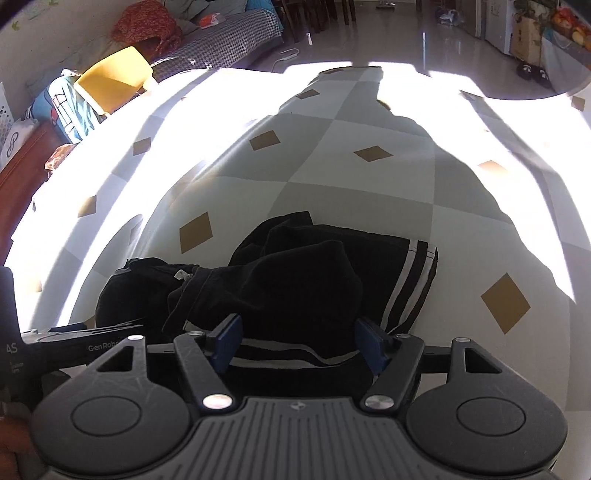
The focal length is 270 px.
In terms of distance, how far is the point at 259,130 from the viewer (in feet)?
1.42

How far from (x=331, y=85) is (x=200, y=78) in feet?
1.43

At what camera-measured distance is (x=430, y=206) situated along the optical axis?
10.53 inches

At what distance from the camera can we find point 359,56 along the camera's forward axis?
1.37 meters

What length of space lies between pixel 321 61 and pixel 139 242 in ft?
5.03

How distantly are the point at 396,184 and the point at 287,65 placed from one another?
4.836 feet

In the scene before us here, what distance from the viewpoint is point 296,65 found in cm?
130.7

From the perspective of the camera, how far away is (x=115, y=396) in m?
0.05

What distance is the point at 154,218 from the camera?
373 millimetres

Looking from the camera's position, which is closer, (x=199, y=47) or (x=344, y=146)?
(x=344, y=146)

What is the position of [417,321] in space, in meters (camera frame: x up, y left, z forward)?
(-0.054, -0.101, 0.210)

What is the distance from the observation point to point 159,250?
320 millimetres

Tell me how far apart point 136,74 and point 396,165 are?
2.895 feet

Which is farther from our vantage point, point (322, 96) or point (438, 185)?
point (322, 96)

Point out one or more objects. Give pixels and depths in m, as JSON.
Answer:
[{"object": "sofa", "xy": [222, 41], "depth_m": 1.061}, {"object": "yellow chair", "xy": [111, 78], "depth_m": 0.572}]

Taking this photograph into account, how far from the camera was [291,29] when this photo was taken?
5.178 feet

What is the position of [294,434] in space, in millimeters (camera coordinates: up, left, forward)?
(-36, 0, 47)

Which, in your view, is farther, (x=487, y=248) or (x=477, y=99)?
(x=477, y=99)
